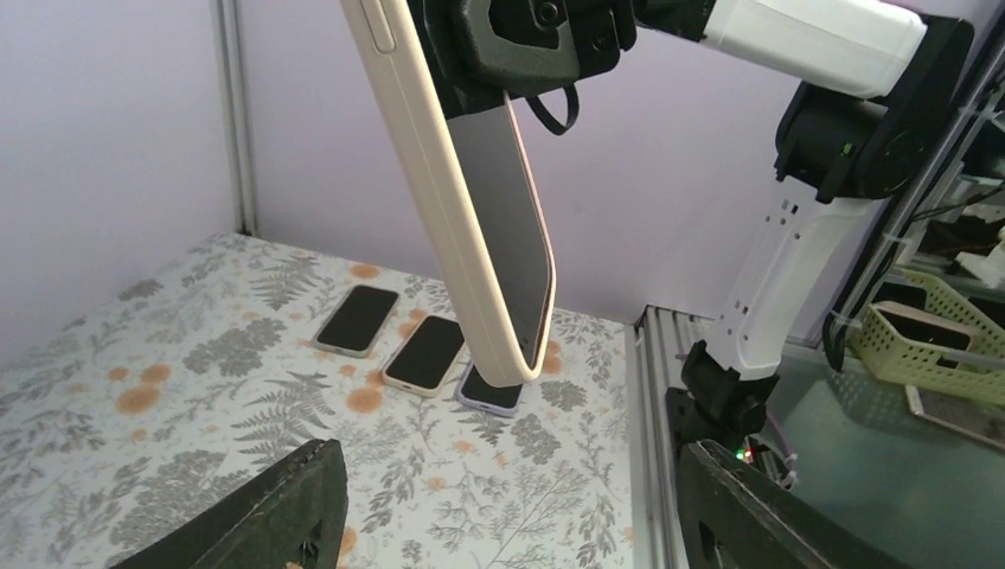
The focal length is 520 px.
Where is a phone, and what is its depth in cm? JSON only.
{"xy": [423, 360], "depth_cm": 66.7}
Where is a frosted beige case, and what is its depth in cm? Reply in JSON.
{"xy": [396, 62], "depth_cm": 9.3}
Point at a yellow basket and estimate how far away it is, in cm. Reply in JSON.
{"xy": [898, 358], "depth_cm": 76.5}
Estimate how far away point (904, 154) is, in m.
0.376
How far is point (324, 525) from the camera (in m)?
0.085
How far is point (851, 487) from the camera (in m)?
0.603
